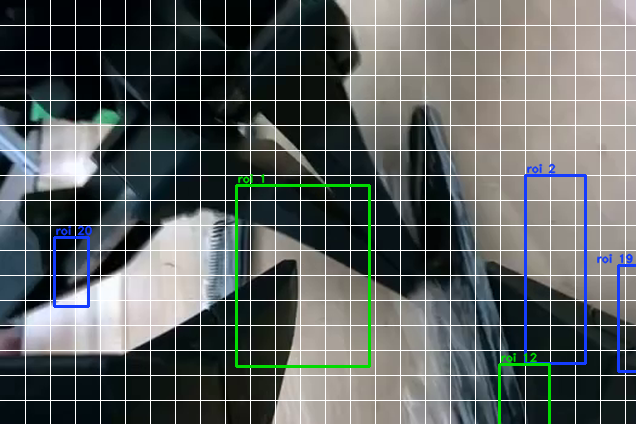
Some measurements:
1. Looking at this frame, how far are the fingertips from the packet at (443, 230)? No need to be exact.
1 in
